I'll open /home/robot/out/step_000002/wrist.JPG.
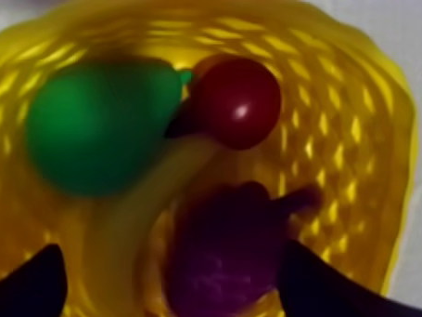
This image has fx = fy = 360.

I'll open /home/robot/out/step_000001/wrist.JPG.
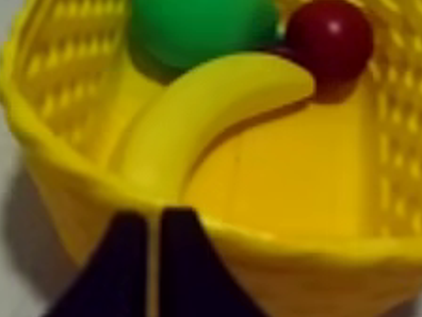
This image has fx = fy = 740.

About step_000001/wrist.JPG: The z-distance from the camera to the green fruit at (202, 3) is 34 centimetres.
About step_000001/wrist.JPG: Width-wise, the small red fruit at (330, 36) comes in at 5 centimetres.
